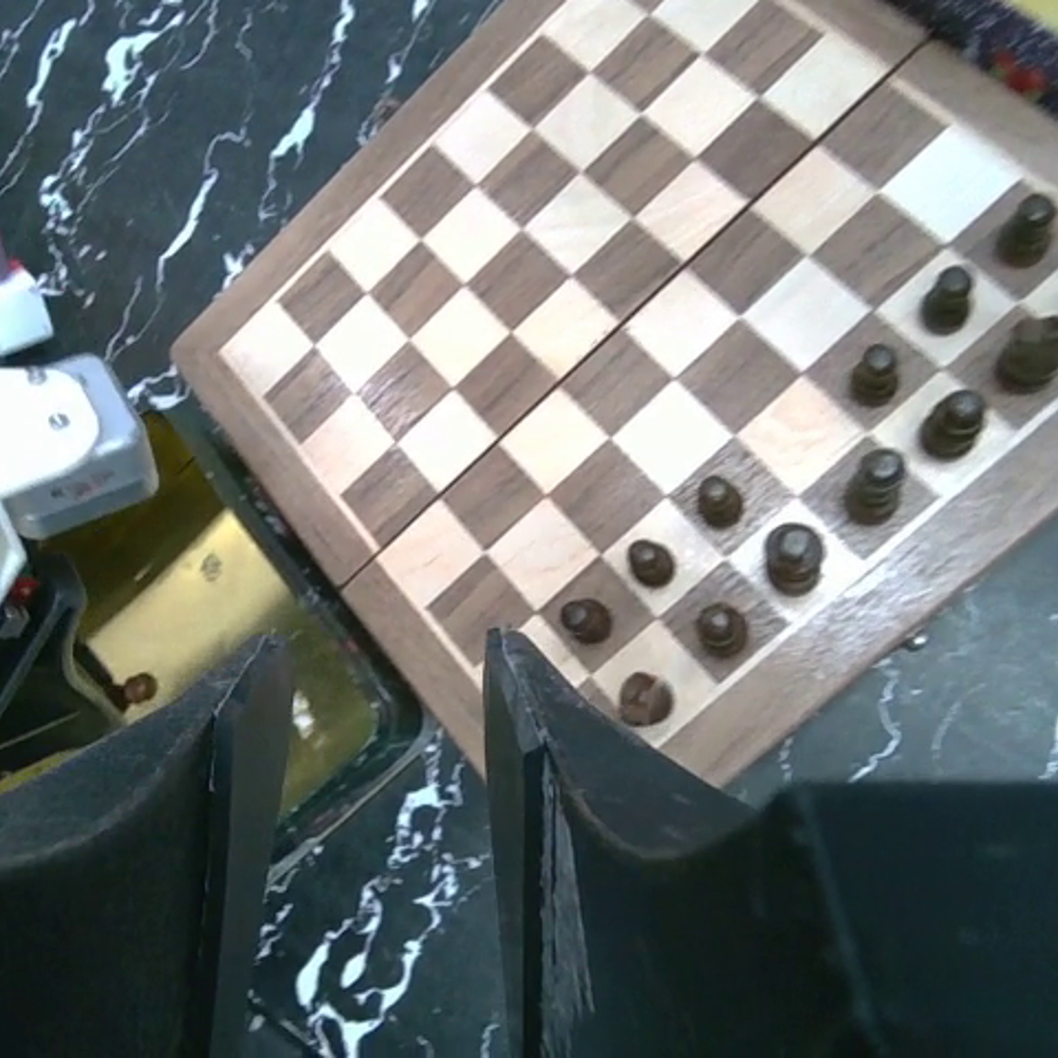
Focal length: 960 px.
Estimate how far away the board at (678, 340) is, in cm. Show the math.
Actual size ≈ 28.7 cm
Edge pixels: (352, 609), (993, 83)
Size in pixels = √((993 - 352)² + (609 - 83)²) = 829 px
Depth = focal length · actual size / size in pixels = 960 · 28.7 / 829 = 33.2 cm
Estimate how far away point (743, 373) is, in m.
0.330
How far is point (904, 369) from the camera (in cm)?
31.2
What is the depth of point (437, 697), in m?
0.350
